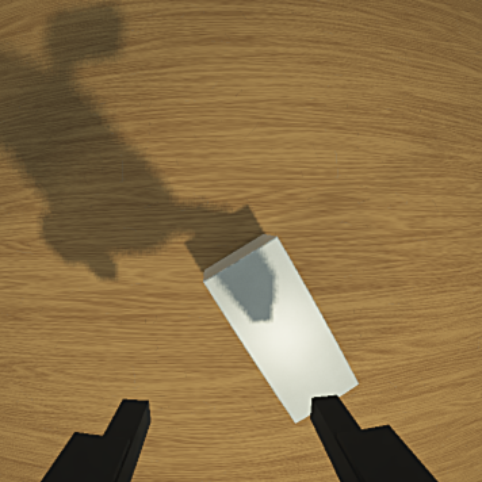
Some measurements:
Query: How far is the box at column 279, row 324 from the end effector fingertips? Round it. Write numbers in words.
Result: four inches
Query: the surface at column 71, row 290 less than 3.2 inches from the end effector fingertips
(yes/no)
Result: no
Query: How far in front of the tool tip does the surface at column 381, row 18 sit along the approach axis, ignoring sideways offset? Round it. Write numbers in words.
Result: six inches
